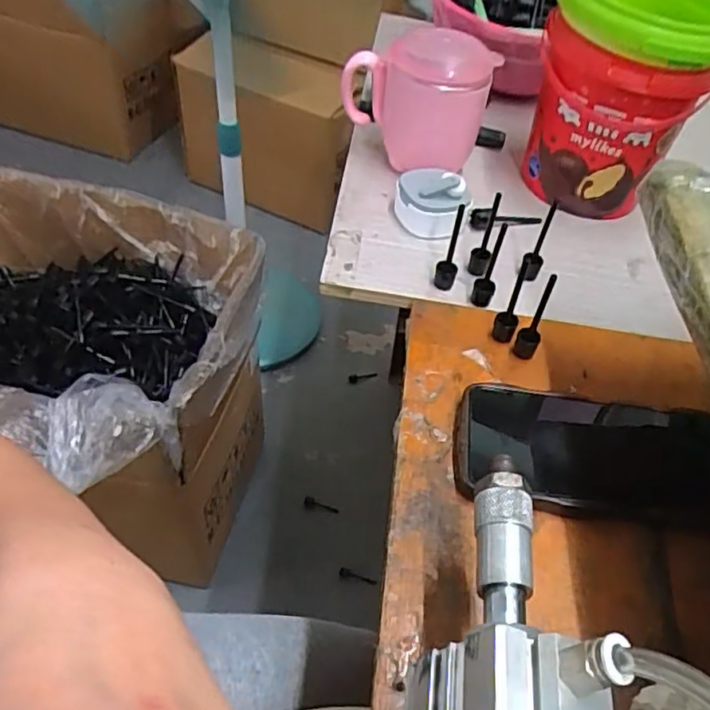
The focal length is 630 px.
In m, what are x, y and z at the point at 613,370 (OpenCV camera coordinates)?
(0.169, 0.010, 0.398)

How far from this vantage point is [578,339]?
0.421 meters

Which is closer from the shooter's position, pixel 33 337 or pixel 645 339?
pixel 645 339

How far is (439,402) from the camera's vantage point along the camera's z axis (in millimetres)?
376

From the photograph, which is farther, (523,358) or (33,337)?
(33,337)

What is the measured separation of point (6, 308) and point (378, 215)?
621 mm

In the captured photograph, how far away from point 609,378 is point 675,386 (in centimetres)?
4.2

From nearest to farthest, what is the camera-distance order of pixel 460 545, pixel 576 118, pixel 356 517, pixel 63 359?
pixel 460 545, pixel 576 118, pixel 63 359, pixel 356 517

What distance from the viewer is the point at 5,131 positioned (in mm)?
1923

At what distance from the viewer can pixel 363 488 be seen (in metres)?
1.140

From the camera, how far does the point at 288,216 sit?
1.690 m

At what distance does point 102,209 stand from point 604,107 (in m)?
0.723

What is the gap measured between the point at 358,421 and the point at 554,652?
1065 millimetres

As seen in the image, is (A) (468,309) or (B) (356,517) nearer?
(A) (468,309)

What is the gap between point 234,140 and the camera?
3.768ft

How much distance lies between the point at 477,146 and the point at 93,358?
0.569 m

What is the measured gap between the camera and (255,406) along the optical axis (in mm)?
1046

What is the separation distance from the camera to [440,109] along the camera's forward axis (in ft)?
1.644

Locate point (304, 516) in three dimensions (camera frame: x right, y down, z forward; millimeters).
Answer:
(-87, 288, 1112)

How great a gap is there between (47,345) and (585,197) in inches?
27.61

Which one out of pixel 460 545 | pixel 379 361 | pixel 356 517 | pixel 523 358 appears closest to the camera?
pixel 460 545

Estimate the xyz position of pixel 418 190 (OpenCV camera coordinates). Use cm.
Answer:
(4.9, -12.0, 48.1)

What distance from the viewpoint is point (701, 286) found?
25.9 centimetres
